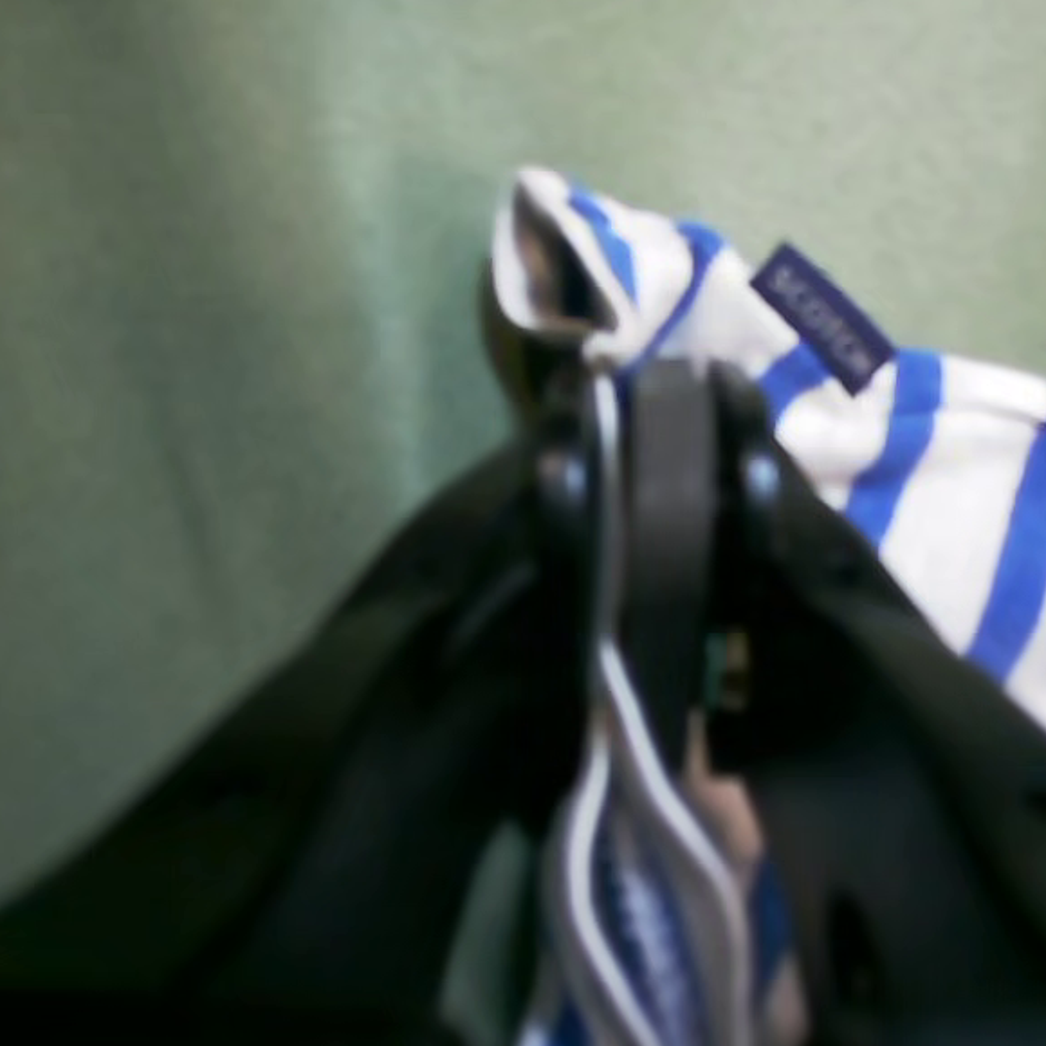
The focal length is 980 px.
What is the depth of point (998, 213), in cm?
13.2
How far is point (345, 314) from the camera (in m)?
0.126
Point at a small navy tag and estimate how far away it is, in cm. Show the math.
Position in the image: (821, 318)
Edge pixels: (768, 257), (875, 372)
Size in pixels = sqrt((875 - 768)^2 + (372 - 257)^2) = 157 px
Physical size: about 2.0 cm
Distance from the camera = focal length * physical size / size in pixels = 980 * 2.0 / 157 = 12.5 cm
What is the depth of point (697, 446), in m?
0.101
